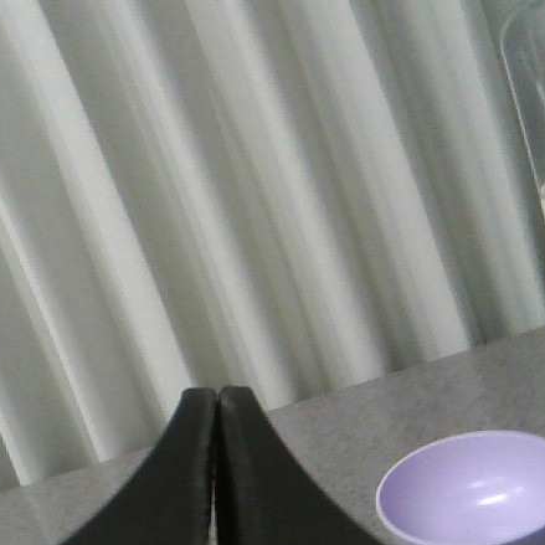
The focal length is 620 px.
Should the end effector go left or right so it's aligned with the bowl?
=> Right.
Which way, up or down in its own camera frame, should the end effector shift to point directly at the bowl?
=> Down.
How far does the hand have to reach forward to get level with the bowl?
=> 26.7 centimeters.
